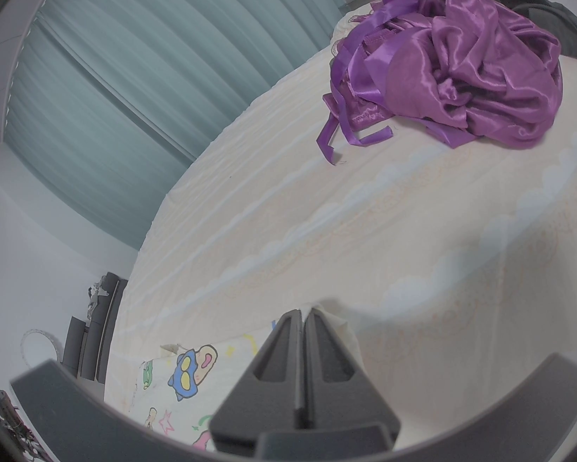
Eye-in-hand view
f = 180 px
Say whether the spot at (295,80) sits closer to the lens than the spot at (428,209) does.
no

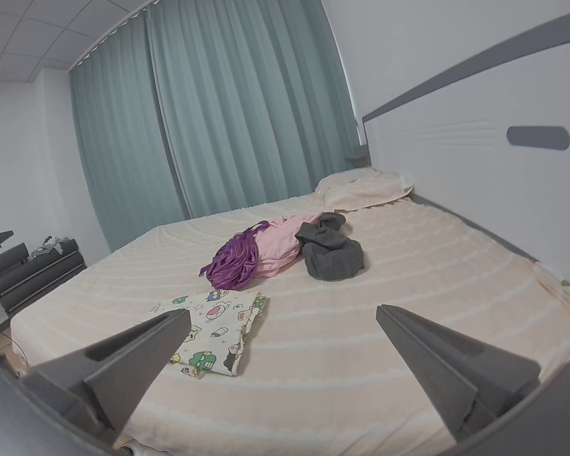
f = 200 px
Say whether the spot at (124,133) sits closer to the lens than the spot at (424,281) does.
no

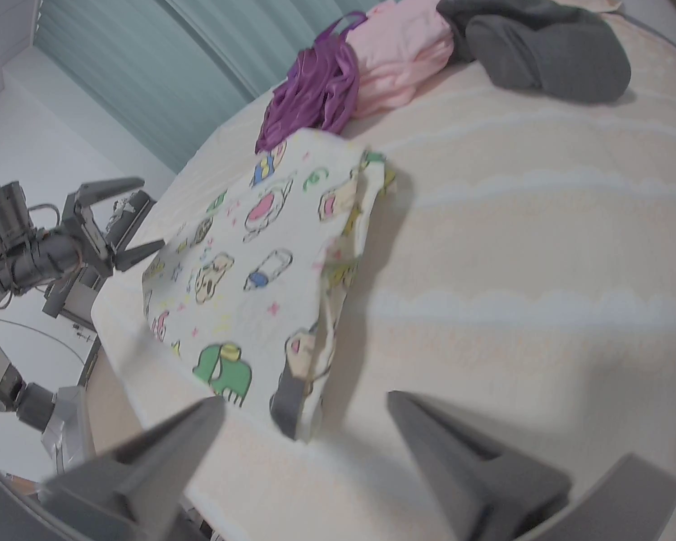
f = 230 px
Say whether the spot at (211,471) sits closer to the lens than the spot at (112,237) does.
yes

